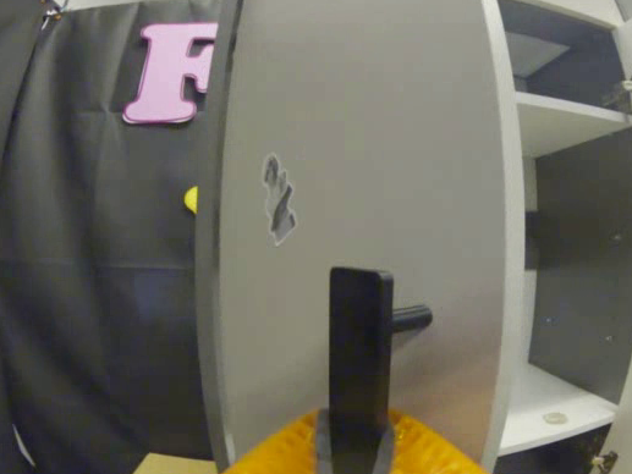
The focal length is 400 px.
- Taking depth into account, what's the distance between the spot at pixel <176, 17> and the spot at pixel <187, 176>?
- About 0.42 m.
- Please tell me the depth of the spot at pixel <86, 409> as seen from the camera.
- About 0.65 m.
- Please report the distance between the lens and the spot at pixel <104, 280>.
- About 0.67 m.
